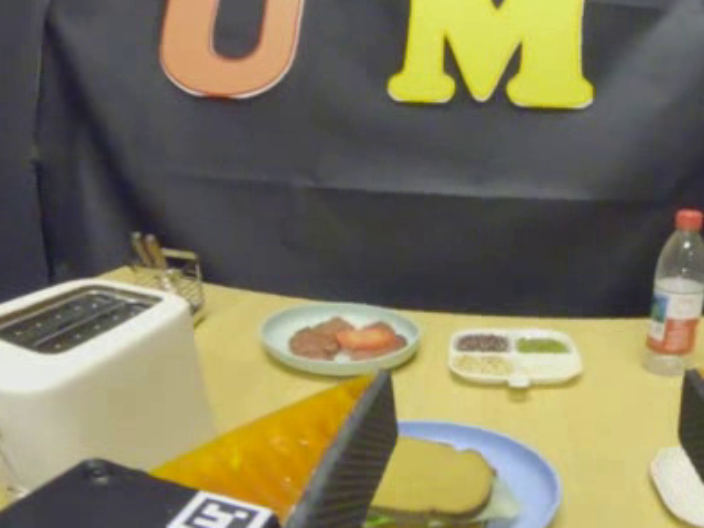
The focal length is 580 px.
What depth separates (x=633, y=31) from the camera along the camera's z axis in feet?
2.70

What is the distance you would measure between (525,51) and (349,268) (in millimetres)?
542

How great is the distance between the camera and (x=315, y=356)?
73.1 cm

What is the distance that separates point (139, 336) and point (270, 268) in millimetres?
704

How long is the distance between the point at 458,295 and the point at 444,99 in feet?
1.30

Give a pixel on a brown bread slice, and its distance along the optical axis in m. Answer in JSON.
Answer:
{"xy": [431, 480], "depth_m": 0.412}

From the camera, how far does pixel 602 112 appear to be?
877mm

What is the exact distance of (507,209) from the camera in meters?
0.96

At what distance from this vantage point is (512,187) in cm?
95.3

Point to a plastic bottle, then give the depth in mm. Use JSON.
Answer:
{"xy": [676, 291], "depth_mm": 583}

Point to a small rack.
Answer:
(167, 268)

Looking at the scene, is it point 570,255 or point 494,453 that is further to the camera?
point 570,255

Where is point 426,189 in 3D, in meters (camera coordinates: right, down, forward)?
(0.129, -0.148, 0.991)

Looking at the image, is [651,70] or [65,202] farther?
[65,202]

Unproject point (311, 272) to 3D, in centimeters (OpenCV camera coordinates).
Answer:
(-7.6, 1.9, 108.1)

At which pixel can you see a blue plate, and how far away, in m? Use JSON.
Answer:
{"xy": [523, 496], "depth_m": 0.416}

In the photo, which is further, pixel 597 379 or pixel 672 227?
pixel 672 227

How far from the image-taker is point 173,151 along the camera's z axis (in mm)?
1078

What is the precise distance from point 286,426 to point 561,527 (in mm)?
351

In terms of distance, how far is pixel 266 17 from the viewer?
984 millimetres

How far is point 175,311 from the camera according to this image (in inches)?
17.49

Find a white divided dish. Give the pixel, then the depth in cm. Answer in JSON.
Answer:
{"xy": [514, 356], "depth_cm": 70.4}

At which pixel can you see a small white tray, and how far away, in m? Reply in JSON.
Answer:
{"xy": [679, 487], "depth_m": 0.393}
